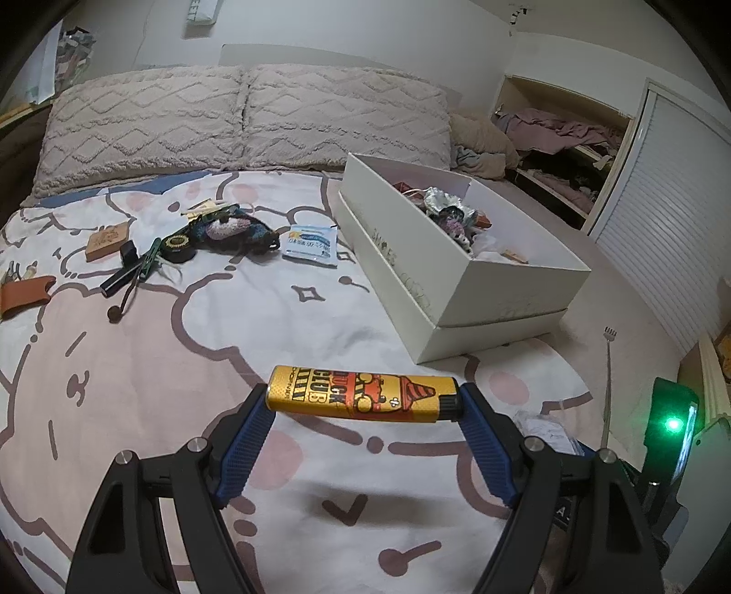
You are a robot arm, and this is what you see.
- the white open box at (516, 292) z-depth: 9.4 inches.
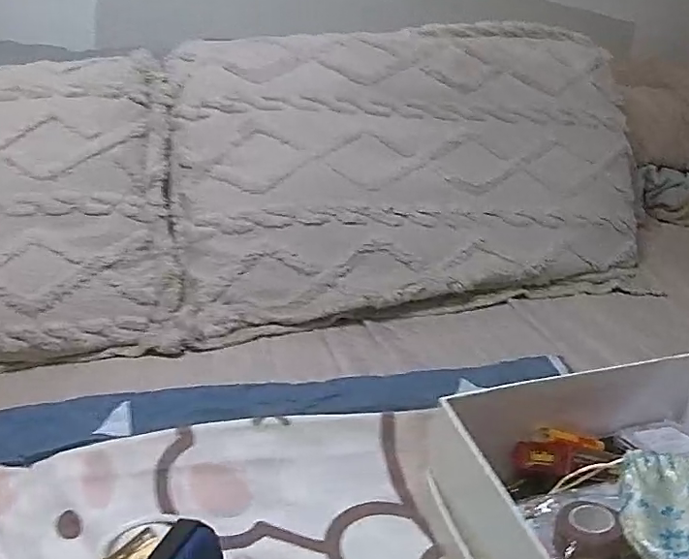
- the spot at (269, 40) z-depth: 30.0 inches.
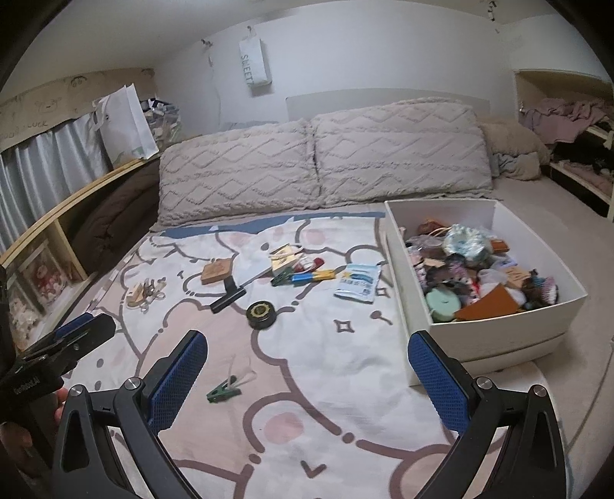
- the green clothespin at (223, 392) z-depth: 10.4 inches.
